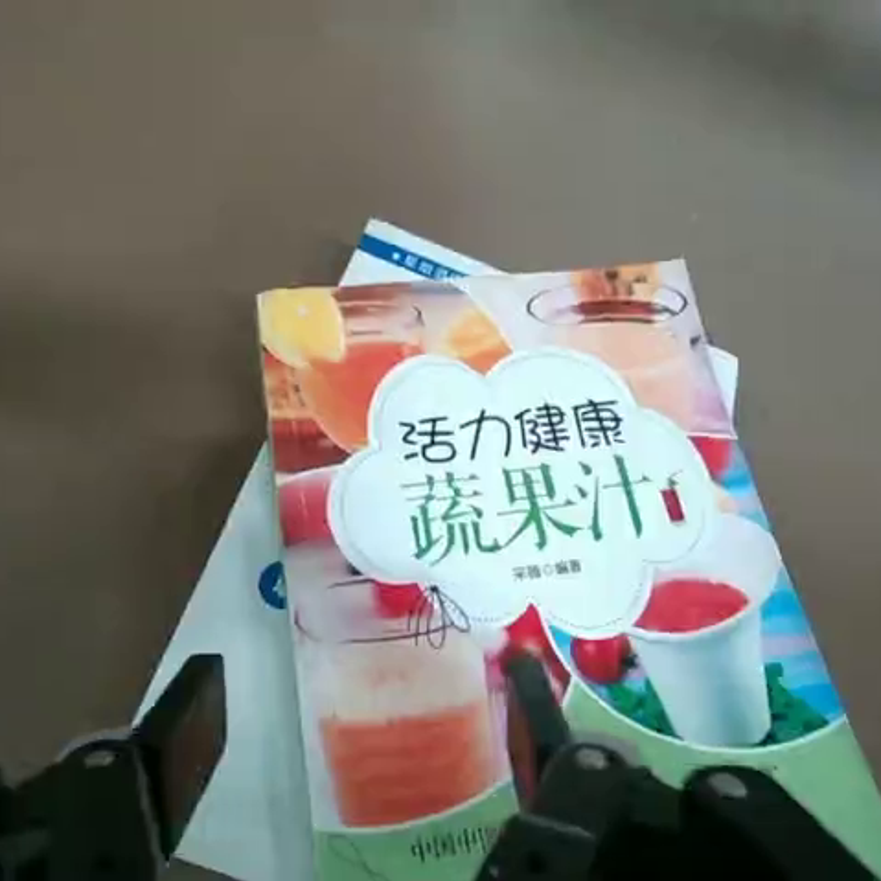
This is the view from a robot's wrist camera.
Question: The book at (528, 486) on the left side of the tool?
Answer: No.

Question: How big a vertical shift, in the tool frame, aims the gripper at the book at (528, 486) in meters?
Answer: 0.025m up.

Question: Still short of the book at (528, 486) after the jaws advance 0.3m straight ahead?
Answer: No.

